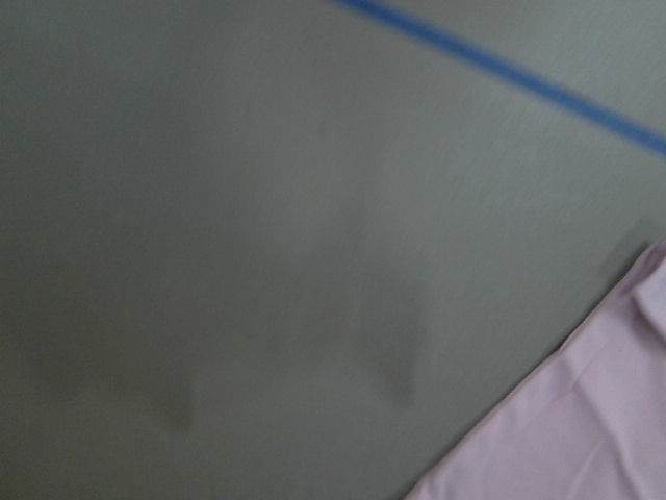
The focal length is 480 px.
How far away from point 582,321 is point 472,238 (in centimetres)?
6.4

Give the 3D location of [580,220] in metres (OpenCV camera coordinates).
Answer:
(0.114, -0.015, 0.223)

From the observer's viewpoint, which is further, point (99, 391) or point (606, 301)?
point (606, 301)

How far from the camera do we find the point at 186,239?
20.6 centimetres

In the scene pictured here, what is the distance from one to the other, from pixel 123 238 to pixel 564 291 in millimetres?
197

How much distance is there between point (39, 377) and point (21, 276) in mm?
42

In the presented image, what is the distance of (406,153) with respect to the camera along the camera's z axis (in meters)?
0.22

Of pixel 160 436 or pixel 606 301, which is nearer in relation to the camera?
pixel 160 436

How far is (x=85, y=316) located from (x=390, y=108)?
158 millimetres

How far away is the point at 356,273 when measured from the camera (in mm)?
211

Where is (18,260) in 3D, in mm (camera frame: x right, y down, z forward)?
(-130, 3, 199)

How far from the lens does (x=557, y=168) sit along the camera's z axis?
223mm

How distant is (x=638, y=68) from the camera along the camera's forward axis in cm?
22.8

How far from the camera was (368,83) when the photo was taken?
216mm

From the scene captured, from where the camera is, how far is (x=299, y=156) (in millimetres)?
213

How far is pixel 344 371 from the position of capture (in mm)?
209

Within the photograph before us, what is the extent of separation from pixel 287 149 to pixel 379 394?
0.11 metres

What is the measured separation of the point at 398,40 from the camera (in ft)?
0.72

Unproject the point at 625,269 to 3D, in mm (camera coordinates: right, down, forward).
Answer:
(136, 8, 225)

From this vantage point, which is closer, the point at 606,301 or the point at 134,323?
the point at 134,323

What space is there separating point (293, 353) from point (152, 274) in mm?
69
